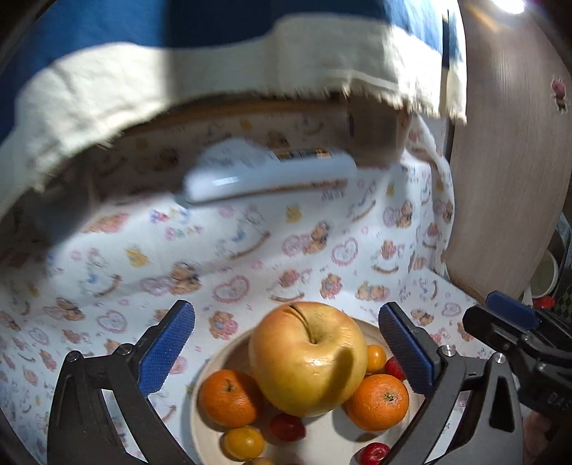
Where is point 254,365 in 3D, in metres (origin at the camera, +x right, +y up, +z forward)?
(-0.021, -0.085, 0.130)

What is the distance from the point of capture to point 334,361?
4.69 inches

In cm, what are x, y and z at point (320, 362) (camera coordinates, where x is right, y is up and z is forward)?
(2.2, -7.5, 11.8)

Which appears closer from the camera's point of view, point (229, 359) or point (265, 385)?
point (265, 385)

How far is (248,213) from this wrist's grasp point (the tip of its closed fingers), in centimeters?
7.1

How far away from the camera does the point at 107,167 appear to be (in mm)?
184

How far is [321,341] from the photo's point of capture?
132mm

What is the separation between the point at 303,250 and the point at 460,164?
271 millimetres

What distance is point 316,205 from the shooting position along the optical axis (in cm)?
19.3

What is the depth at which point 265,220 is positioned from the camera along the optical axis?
176 millimetres

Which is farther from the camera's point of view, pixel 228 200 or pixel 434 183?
pixel 434 183

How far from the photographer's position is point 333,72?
0.315 ft

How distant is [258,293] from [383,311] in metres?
0.141

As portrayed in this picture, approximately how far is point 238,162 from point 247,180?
1.8 cm

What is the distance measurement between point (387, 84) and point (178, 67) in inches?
5.56

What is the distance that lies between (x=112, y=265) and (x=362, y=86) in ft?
0.693

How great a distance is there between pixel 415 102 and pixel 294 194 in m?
0.121

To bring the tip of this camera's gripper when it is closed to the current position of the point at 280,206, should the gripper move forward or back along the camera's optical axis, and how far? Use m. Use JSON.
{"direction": "forward", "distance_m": 0.046}

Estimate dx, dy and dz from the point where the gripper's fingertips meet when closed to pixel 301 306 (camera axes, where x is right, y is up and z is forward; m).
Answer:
(0.013, -0.014, 0.024)

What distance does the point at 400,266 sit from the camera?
0.262 m

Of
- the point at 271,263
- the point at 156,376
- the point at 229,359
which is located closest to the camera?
the point at 156,376

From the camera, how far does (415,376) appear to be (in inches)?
2.40

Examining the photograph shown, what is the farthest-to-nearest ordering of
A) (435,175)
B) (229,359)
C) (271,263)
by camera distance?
(435,175)
(271,263)
(229,359)

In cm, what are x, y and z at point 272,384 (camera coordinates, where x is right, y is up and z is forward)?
(-0.8, -9.1, 11.5)

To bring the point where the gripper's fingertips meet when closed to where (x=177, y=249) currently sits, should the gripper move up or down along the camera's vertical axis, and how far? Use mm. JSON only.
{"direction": "up", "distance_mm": 26}

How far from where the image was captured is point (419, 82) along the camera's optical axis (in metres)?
0.101

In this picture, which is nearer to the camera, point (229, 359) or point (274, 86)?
point (274, 86)
